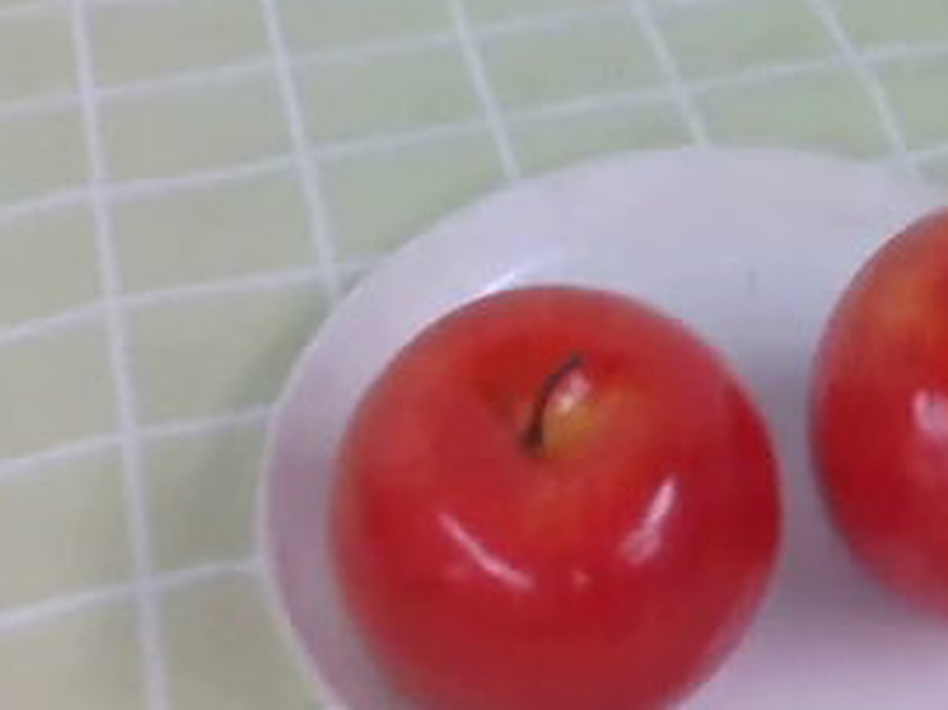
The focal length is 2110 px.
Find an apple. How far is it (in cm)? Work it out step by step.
Pixel: (557, 470)
Opposite edges: (354, 416), (751, 615)
Size in pixels = √((751 − 354)² + (615 − 416)²) = 444 px
Real size ≈ 7.8 cm
Depth = focal length × real size / size in pixels = 2110 × 7.8 / 444 = 37.1 cm
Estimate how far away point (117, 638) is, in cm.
41.5
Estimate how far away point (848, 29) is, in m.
0.560
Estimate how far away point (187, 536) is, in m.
0.434
